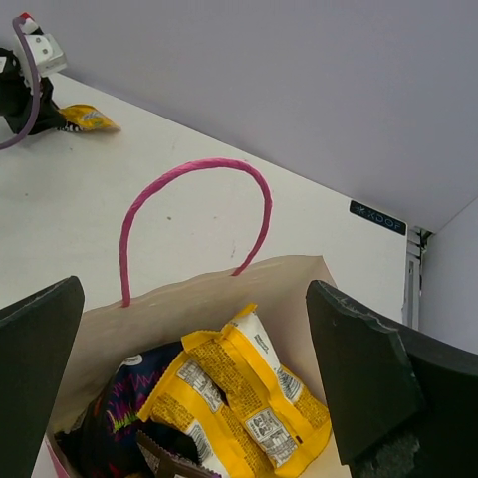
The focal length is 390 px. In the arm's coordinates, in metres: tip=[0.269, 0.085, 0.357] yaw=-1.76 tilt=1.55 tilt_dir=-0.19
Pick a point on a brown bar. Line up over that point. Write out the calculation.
Brown bar: pixel (176, 464)
Spot straight below the gripper: (156, 401)
Offset right in the image ≈ 0.016 m
Offset up in the image ≈ -0.039 m
Image right, in the arm's axes = (cos(yaw), sin(yaw)) = (cos(-1.76), sin(-1.76)) = (-0.188, -0.982)
Image up, in the arm's axes = (-sin(yaw), cos(yaw)) = (0.982, -0.188)
Move = offset right × image right + offset up × image up = 0.016 × (-0.188, -0.982) + (-0.039) × (0.982, -0.188) = (-0.041, -0.008) m
New position = tip + move = (0.269, 0.085) + (-0.041, -0.008) = (0.228, 0.077) m
Length of the move = √((-0.041)² + (-0.008)²) = 0.042 m
Lined up before moving (within 0.02 m)? 0.042 ≥ 0.02, so no
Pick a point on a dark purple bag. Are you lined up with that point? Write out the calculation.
Dark purple bag: pixel (115, 419)
Spot straight below the gripper: (156, 401)
Offset right in the image ≈ -0.027 m
Offset up in the image ≈ -0.010 m
Image right, in the arm's axes = (cos(yaw), sin(yaw)) = (cos(-1.76), sin(-1.76)) = (-0.188, -0.982)
Image up, in the arm's axes = (-sin(yaw), cos(yaw)) = (0.982, -0.188)
Move = offset right × image right + offset up × image up = -0.027 × (-0.188, -0.982) + (-0.010) × (0.982, -0.188) = (-0.005, 0.028) m
New position = tip + move = (0.269, 0.085) + (-0.005, 0.028) = (0.264, 0.113) m
Length of the move = √((-0.005)² + 0.028²) = 0.028 m
Lined up (within 0.02 m)? 0.028 ≥ 0.02, so no
